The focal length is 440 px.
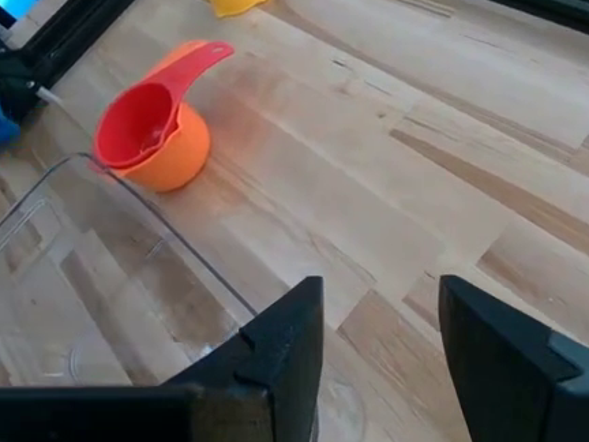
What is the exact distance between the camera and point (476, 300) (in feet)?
0.282

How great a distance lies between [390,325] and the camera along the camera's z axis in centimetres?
27.8

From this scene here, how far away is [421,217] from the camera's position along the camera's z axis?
0.296 metres

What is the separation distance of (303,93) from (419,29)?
0.363ft

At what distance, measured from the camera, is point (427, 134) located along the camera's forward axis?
1.043 ft

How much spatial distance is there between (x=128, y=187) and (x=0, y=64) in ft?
0.872

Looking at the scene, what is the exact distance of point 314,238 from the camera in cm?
32.6

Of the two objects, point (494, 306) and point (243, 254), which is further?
point (243, 254)

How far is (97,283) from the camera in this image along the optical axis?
0.402 metres

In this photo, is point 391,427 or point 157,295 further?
point 157,295

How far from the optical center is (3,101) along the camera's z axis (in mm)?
537

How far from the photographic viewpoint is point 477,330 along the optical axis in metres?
0.079

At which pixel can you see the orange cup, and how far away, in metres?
(180, 156), 0.373 metres

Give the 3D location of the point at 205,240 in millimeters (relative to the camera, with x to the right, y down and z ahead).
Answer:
(-71, 16, 369)

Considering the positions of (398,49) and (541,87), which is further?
(398,49)

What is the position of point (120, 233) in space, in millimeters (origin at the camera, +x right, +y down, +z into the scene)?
(-152, 11, 413)

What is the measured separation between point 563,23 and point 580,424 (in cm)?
34.3

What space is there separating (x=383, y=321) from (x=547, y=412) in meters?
0.228
